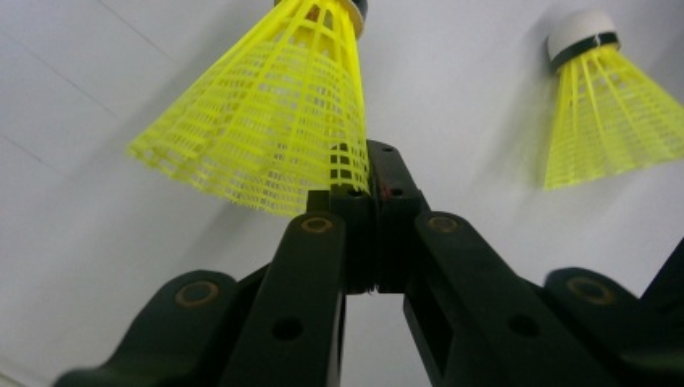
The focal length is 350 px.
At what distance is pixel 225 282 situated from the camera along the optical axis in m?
0.064

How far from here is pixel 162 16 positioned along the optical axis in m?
0.136

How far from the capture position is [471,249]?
0.071 meters

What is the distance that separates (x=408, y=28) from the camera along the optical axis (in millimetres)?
160

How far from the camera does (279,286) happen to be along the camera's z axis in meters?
0.061

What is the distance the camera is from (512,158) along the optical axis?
0.589 feet

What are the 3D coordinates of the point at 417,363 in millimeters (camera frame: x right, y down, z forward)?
(38, 86, 176)

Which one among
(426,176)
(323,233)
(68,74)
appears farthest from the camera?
(426,176)

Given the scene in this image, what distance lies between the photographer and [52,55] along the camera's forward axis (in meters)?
0.128

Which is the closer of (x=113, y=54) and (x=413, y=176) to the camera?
(x=113, y=54)

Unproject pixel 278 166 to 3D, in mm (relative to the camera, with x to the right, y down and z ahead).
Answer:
(-18, -7, 97)

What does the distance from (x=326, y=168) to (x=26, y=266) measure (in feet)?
0.414

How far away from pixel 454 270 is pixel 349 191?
38 mm

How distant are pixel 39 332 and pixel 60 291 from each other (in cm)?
1.8

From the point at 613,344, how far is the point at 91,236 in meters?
0.163

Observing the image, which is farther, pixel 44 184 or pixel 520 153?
pixel 520 153

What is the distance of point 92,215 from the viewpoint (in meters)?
0.136

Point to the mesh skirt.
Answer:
[276, 121]
